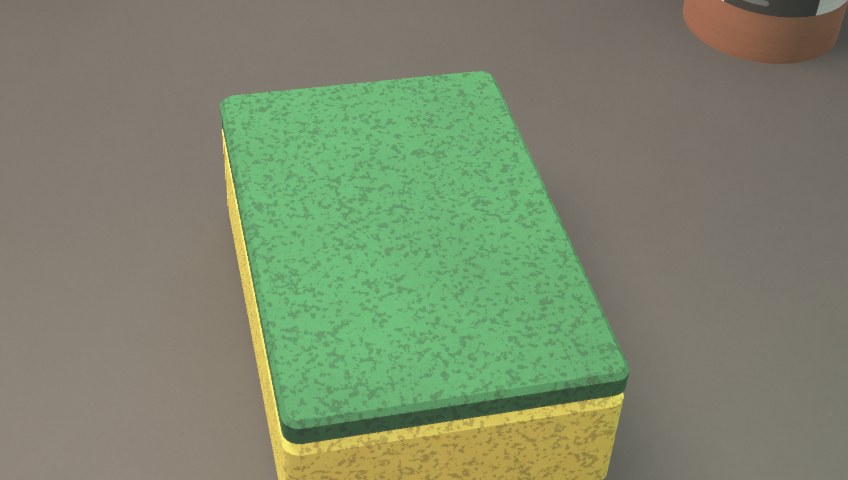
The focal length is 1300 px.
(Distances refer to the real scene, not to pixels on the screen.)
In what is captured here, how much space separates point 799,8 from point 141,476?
8.33 inches

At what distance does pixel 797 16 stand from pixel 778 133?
36 millimetres

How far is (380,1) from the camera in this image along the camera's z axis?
1.221 ft

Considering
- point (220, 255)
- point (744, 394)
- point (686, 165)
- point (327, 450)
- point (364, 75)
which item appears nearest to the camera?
point (327, 450)

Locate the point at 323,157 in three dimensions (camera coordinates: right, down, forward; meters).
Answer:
(-0.021, -0.017, 0.267)

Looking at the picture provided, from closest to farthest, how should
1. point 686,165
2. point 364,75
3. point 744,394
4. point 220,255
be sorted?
point 744,394 → point 220,255 → point 686,165 → point 364,75

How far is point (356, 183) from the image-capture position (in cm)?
26.2

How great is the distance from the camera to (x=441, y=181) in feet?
0.863

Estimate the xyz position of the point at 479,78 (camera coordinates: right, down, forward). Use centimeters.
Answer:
(1.2, -3.6, 29.1)

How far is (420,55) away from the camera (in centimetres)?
35.3

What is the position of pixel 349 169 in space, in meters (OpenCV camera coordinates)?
(-0.015, -0.014, 0.265)

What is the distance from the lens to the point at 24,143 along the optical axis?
1.041 feet

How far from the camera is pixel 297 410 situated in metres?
0.217

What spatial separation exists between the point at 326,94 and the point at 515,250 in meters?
0.062

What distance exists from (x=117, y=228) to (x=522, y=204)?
9.7 centimetres

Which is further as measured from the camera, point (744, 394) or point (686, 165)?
point (686, 165)

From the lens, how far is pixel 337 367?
8.83 inches

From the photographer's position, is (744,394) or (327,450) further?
(744,394)

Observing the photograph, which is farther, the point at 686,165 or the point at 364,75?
the point at 364,75

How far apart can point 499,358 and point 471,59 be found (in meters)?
0.143

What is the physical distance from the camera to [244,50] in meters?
0.351

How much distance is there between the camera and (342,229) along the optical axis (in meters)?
0.251

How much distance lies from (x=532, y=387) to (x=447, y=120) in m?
0.076
